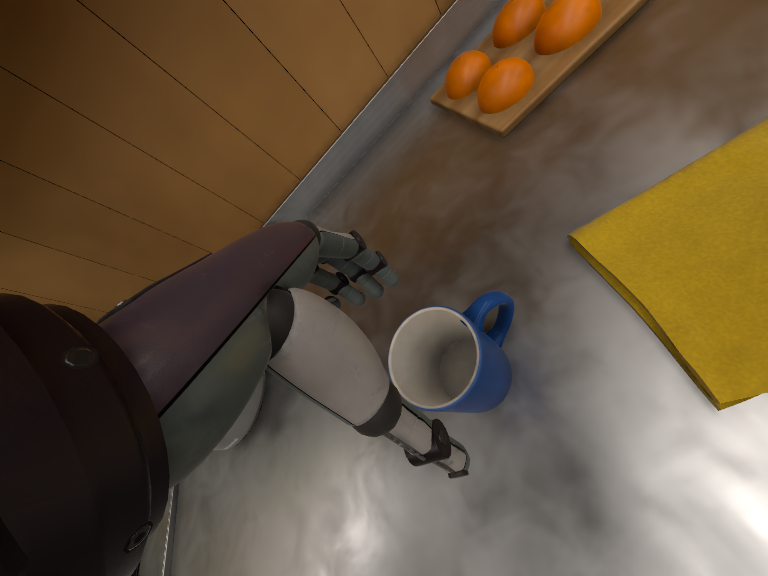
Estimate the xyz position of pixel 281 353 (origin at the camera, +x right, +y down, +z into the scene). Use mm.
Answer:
(-30, 19, 79)

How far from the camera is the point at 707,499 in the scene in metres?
0.167

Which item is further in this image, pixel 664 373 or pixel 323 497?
pixel 323 497

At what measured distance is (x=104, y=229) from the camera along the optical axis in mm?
504

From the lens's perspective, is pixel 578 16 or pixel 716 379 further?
pixel 578 16

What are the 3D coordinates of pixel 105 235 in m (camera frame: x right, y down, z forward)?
(-0.524, -0.099, 0.511)

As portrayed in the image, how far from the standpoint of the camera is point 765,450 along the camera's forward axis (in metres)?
0.161

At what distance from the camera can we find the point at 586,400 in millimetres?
217

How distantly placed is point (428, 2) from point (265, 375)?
0.703 meters

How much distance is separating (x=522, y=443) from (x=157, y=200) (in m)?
0.672

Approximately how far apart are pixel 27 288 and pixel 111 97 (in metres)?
0.420

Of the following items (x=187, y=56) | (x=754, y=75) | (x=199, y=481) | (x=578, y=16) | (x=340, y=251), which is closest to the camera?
(x=340, y=251)

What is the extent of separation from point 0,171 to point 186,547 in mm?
649

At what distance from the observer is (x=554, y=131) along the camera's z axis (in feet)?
1.063

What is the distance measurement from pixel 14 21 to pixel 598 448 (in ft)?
2.488

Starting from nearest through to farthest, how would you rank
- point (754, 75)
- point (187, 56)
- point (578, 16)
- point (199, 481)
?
point (754, 75), point (578, 16), point (187, 56), point (199, 481)

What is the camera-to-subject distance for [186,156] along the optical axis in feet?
1.561

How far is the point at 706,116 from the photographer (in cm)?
24.0

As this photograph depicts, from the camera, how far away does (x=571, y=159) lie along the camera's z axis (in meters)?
0.299

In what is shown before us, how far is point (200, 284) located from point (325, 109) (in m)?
0.553

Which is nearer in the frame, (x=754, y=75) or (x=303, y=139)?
(x=754, y=75)

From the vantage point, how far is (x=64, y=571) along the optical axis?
3.3 centimetres

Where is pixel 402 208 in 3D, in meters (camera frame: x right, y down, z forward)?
(0.030, -0.128, 0.436)
